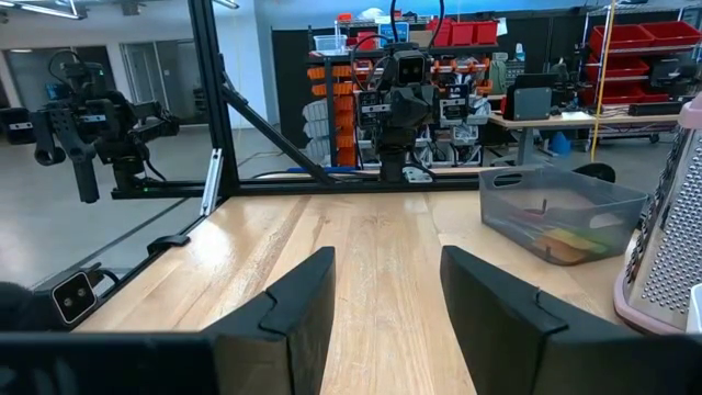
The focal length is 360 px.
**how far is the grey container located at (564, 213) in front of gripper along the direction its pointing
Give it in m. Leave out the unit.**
0.303

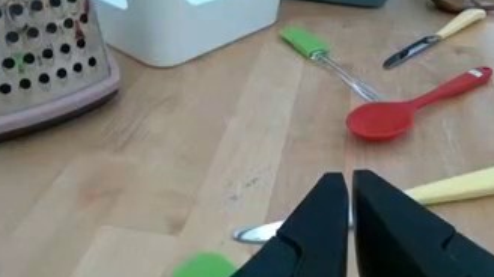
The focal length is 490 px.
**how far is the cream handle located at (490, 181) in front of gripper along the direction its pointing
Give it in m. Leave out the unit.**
0.199

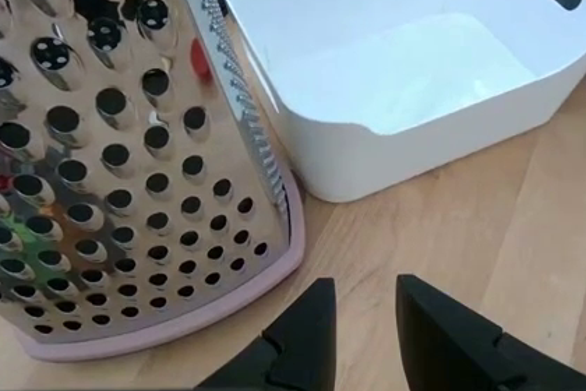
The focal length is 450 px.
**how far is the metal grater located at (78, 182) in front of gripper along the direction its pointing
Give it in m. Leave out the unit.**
0.029

